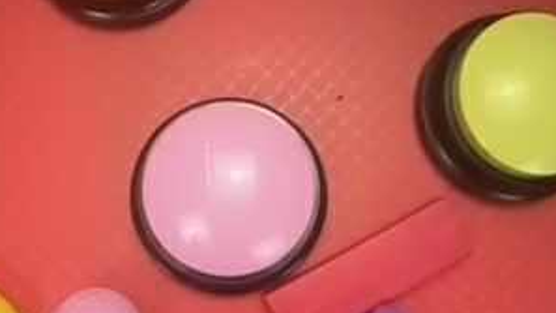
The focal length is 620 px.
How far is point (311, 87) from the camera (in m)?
0.29
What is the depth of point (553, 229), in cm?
28.7
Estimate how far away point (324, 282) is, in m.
0.27
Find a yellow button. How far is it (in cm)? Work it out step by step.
Position in the image: (534, 90)
Edge pixels: (519, 13), (551, 175)
Apparent size = √((551 − 519)² + (175 − 13)²) = 165 px
Real size ≈ 7.1 cm
Distance from the camera = focal length × real size ÷ apparent size = 620 × 7.1 ÷ 165 = 26.7 cm
